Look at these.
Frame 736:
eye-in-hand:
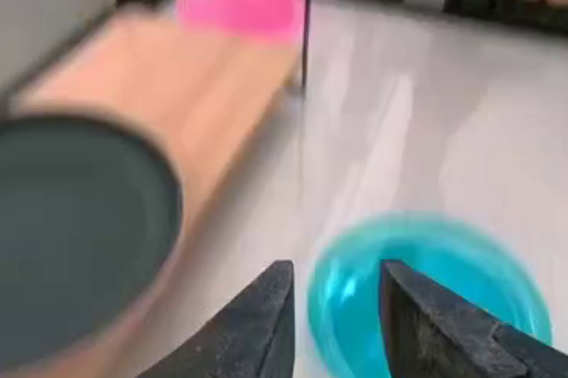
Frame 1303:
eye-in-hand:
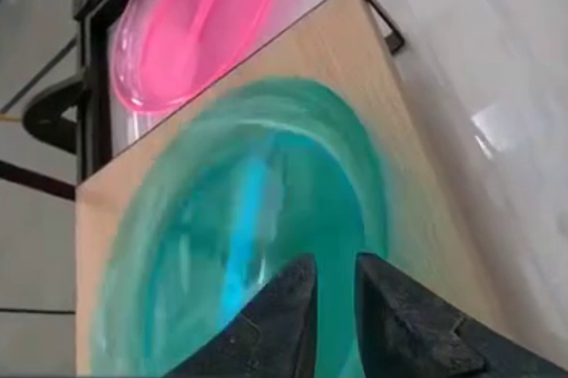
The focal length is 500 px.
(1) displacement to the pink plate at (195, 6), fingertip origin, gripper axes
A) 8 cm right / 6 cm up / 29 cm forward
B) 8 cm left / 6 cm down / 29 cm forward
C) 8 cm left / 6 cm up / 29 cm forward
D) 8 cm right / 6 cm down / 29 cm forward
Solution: C
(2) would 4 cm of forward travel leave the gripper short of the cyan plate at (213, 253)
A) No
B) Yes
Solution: B
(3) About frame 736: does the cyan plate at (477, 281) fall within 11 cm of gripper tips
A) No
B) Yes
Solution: A
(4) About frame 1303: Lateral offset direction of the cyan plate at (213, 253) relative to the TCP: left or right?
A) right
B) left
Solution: B
